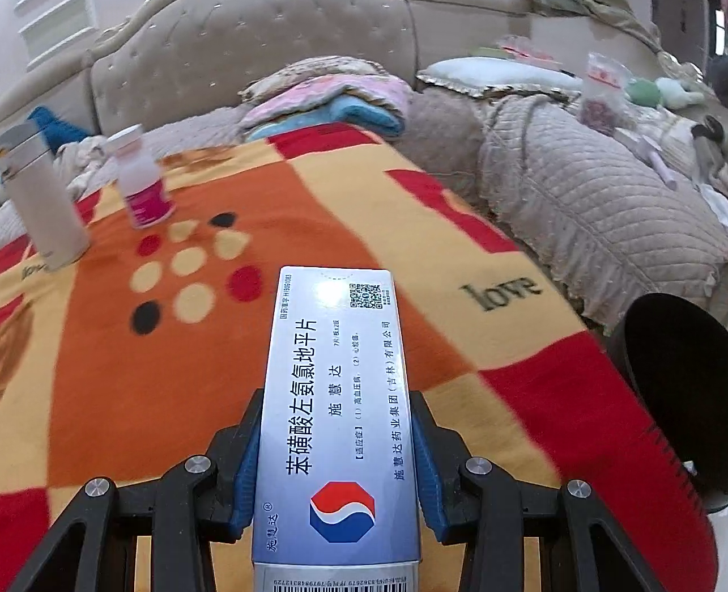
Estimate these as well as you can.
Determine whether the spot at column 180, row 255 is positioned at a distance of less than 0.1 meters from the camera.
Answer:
Nope.
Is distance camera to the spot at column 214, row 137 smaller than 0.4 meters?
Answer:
Nope.
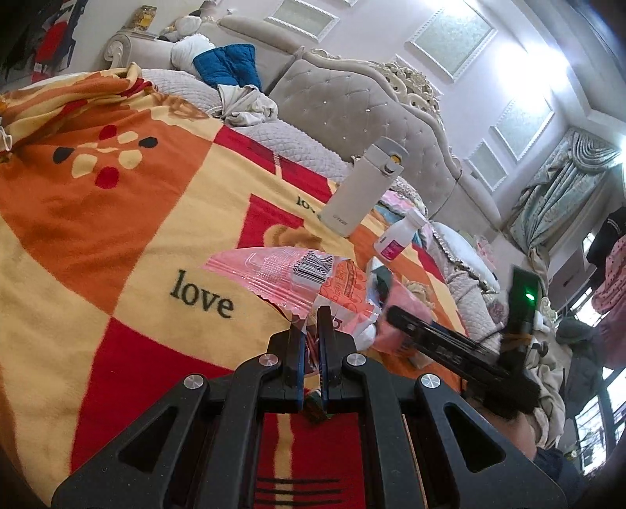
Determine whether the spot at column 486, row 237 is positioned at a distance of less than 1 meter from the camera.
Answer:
Nope.
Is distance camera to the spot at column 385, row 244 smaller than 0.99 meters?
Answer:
Yep.
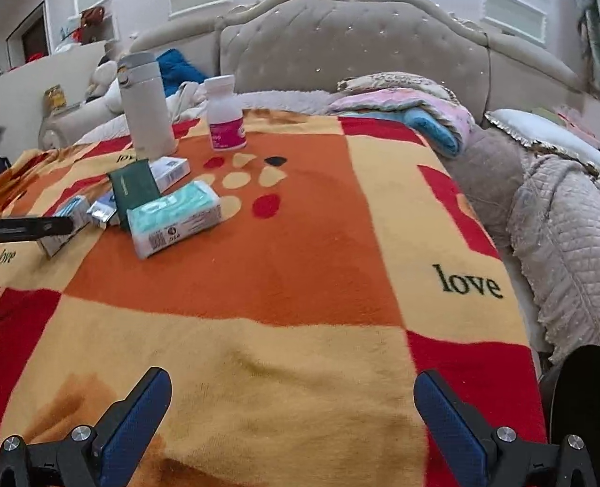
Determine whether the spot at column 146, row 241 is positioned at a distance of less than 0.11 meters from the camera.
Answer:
Nope.
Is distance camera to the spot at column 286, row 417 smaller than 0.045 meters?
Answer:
Nope.
